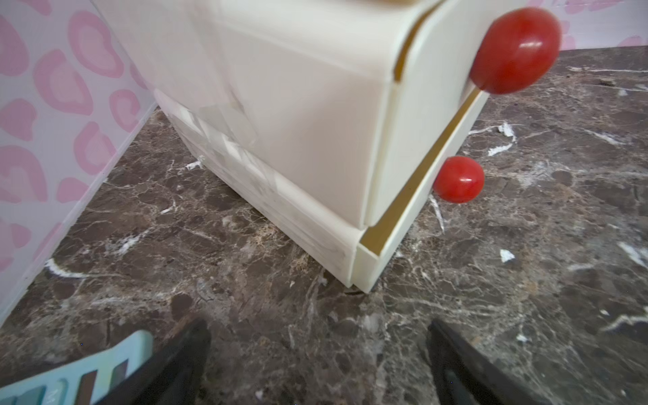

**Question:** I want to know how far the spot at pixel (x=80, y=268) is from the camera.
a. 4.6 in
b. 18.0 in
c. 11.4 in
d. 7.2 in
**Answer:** d. 7.2 in

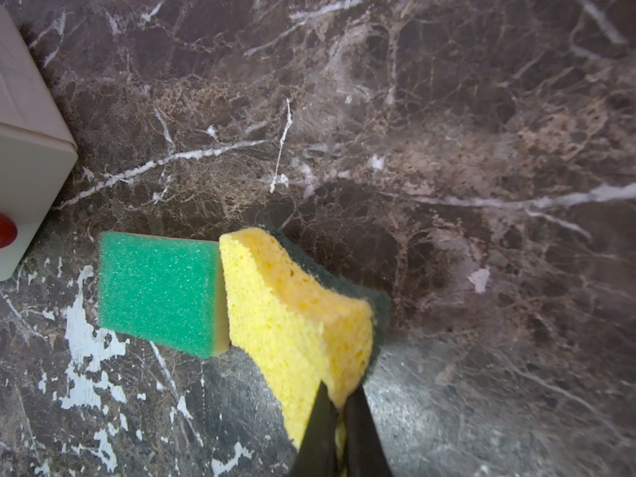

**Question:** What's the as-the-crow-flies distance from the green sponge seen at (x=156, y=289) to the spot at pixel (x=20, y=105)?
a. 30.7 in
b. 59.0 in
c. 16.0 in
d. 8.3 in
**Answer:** d. 8.3 in

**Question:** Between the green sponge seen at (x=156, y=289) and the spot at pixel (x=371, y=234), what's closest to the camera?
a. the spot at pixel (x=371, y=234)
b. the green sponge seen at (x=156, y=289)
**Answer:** a. the spot at pixel (x=371, y=234)

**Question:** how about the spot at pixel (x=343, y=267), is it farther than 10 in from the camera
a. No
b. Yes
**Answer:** a. No

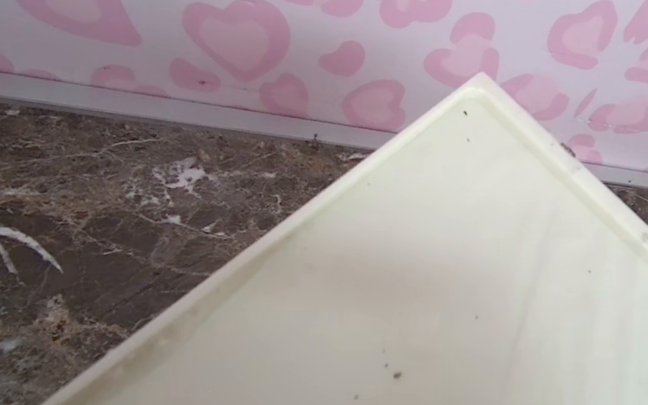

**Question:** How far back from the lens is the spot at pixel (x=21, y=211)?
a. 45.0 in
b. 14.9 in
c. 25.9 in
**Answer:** b. 14.9 in

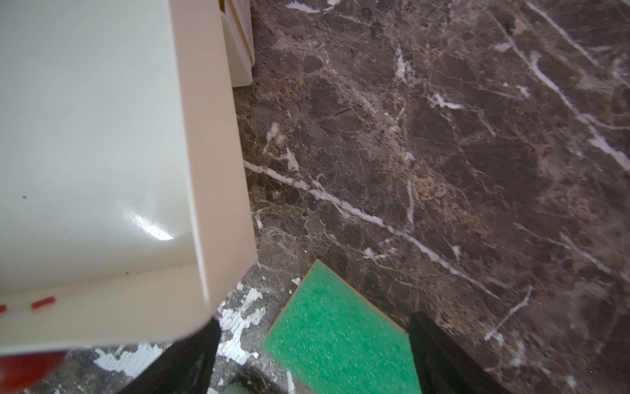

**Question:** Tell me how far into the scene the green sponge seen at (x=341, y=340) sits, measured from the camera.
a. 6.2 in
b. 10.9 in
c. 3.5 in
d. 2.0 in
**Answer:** a. 6.2 in

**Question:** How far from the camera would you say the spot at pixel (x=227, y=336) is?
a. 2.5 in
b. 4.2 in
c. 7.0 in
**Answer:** c. 7.0 in

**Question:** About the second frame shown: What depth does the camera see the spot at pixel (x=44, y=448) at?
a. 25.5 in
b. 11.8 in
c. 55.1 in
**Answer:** b. 11.8 in

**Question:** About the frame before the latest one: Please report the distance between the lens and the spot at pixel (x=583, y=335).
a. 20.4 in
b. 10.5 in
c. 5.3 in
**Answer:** c. 5.3 in

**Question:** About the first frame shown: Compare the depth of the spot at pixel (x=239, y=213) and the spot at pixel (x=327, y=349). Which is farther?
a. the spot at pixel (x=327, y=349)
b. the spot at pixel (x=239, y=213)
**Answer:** b. the spot at pixel (x=239, y=213)

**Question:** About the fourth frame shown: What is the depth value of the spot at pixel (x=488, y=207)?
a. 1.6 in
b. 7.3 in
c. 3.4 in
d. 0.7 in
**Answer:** b. 7.3 in

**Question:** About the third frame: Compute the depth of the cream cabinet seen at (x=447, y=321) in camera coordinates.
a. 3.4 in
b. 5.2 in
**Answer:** b. 5.2 in

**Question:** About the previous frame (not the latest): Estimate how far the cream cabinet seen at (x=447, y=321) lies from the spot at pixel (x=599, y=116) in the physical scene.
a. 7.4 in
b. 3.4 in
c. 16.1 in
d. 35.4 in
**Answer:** c. 16.1 in

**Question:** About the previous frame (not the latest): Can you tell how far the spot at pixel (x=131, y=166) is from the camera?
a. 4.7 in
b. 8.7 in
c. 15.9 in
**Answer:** c. 15.9 in

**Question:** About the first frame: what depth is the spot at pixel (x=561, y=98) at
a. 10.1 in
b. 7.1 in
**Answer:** a. 10.1 in

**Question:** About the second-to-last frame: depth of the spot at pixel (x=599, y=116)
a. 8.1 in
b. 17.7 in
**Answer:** b. 17.7 in

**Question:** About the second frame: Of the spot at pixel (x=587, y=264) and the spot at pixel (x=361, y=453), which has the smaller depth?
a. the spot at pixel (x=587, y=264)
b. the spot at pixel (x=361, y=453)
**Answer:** b. the spot at pixel (x=361, y=453)

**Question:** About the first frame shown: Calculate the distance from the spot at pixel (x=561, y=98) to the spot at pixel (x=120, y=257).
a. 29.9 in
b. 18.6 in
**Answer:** b. 18.6 in

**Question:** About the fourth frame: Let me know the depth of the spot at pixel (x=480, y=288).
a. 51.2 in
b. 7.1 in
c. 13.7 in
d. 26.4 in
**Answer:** b. 7.1 in

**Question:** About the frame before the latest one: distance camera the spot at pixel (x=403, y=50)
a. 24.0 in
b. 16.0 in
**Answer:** b. 16.0 in

